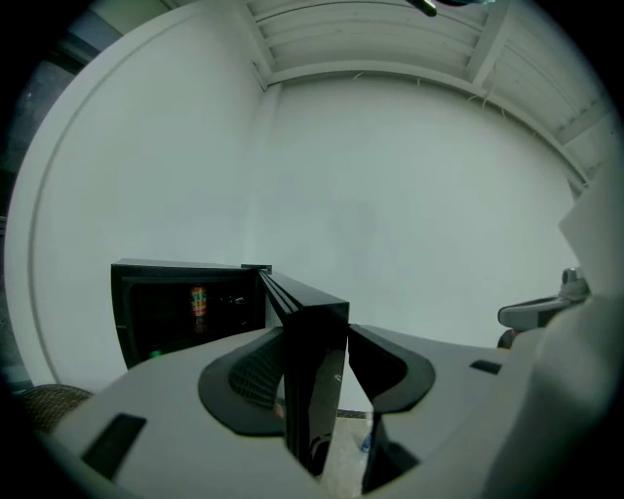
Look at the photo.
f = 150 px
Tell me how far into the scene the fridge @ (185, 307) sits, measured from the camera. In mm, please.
Approximately 362 mm.
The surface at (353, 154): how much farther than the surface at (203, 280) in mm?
Just about 492 mm.
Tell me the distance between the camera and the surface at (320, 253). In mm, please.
Approximately 782 mm.
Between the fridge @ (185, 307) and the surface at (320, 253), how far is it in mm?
Straight line: 630 mm.
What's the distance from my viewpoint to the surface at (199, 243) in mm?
That's 625 mm.
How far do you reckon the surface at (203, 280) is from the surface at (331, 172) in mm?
Looks like 821 mm.
